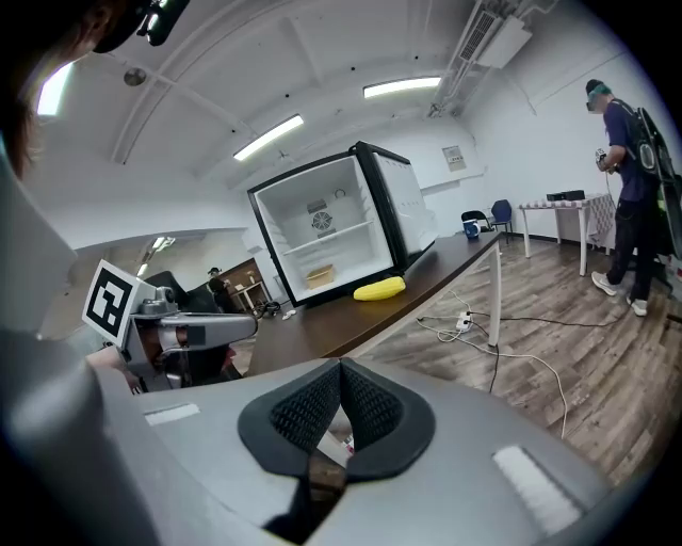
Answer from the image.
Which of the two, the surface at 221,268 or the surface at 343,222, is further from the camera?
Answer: the surface at 221,268
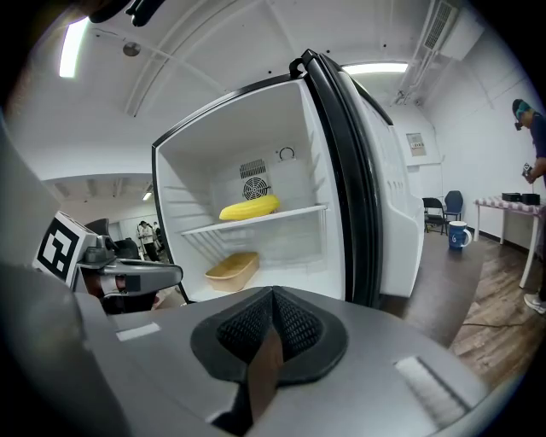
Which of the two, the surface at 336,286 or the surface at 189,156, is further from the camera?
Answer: the surface at 189,156
